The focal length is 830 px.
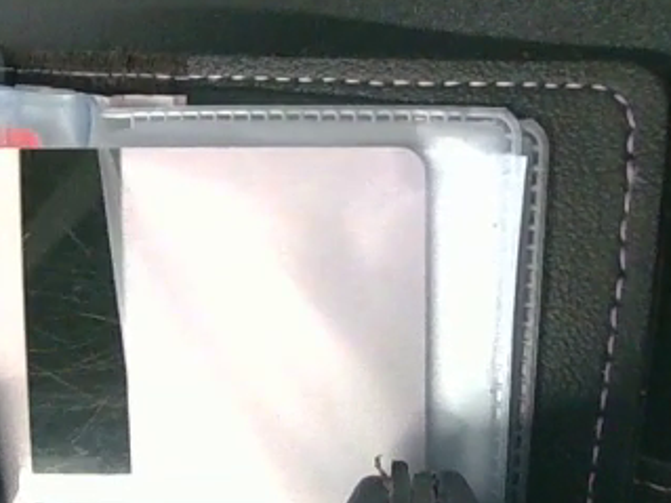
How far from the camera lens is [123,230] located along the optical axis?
4.10 inches

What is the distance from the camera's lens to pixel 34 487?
11.3 cm

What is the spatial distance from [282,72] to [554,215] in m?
0.040

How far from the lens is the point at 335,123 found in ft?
0.310

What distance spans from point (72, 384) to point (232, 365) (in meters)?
0.023

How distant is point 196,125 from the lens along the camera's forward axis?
101 millimetres

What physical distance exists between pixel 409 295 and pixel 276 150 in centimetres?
2.3

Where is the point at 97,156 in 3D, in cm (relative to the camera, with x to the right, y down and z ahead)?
(-2.9, -1.2, 10.5)

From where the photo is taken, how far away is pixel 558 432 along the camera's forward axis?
0.086 meters

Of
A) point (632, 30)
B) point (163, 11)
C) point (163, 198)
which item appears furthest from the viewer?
point (163, 11)

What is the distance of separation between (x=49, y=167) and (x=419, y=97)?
0.158 ft

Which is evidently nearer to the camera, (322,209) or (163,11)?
(322,209)

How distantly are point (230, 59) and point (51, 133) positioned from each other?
0.026 meters

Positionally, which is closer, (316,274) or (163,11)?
(316,274)

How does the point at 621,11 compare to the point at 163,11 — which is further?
the point at 163,11

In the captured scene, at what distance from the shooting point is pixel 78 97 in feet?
0.366

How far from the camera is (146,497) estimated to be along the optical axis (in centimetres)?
10.8

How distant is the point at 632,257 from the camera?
0.081m

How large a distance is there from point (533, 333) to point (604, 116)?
0.077 ft

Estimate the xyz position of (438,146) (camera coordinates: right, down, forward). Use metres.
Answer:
(0.011, -0.011, 0.088)

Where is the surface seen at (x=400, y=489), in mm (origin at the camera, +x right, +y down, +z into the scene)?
(7, 25, 87)

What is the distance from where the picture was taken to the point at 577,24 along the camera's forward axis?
8.5 centimetres

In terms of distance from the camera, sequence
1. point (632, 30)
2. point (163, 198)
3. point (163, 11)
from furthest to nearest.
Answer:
point (163, 11) → point (163, 198) → point (632, 30)
